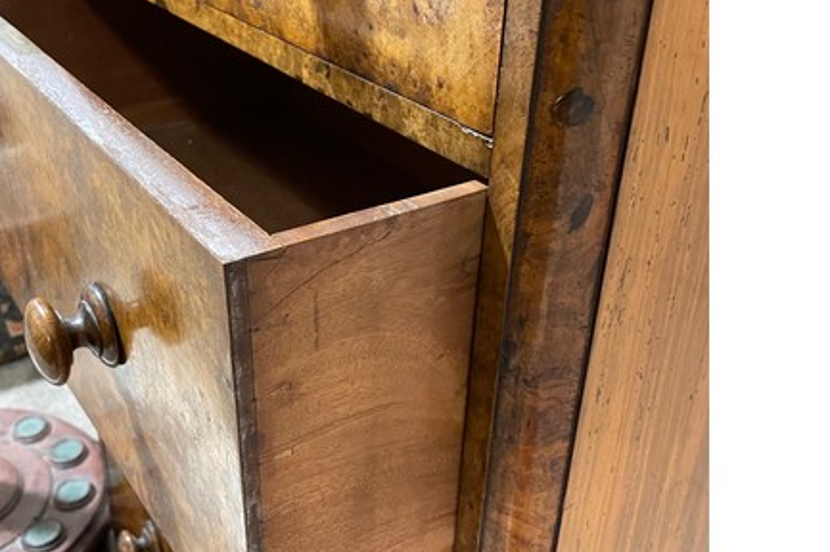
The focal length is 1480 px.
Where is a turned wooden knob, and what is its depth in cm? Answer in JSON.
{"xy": [71, 334], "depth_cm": 79.2}
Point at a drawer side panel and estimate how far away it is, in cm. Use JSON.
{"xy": [363, 407], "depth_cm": 71.1}
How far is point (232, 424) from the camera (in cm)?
67.2
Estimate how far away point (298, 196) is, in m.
1.16
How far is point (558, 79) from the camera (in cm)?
65.2
